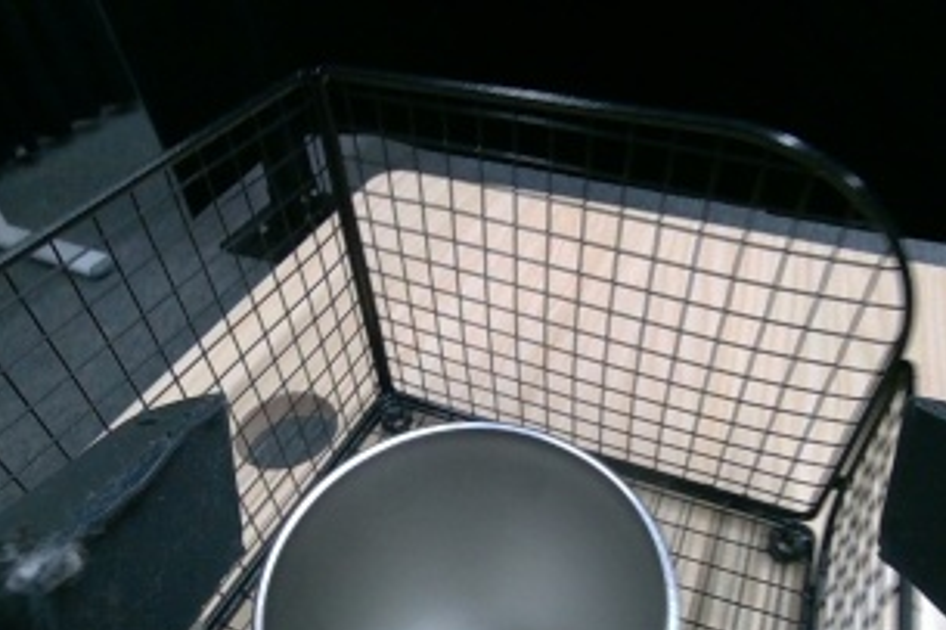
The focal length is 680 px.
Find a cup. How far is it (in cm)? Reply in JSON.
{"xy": [463, 591], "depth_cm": 20.8}
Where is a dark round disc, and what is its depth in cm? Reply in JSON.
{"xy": [290, 426], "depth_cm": 33.0}
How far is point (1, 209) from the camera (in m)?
1.746
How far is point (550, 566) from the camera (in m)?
0.190
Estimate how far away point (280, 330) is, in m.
0.387
